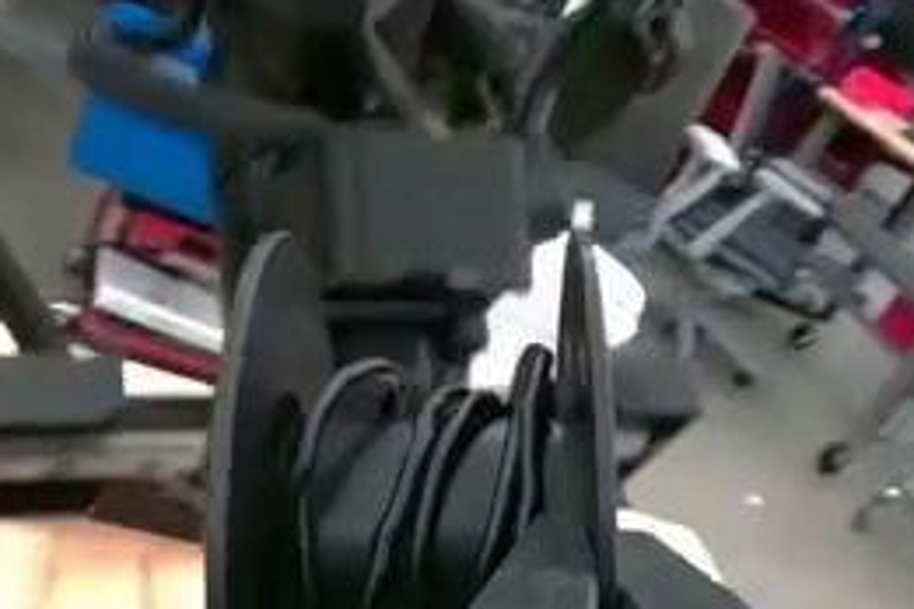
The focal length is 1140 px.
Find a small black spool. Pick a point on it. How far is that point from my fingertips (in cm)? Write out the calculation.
Where the fingertips would meet: pixel (601, 570), depth ≈ 10.9 cm
Small black spool: pixel (383, 481), depth ≈ 12.5 cm
Forward = object depth - fingertip depth = 12.5 - 10.9 = 1.6 cm
Right of the fingertips ≈ -2.2 cm
Down from the fingertips ≈ -0.7 cm
Total distance = √(forward² + right² + down²) = √(1.6² + (-2.2)² + (-0.7)²) = 2.8 cm
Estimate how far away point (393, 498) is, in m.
0.12
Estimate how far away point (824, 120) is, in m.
4.09
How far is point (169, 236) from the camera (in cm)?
216.1
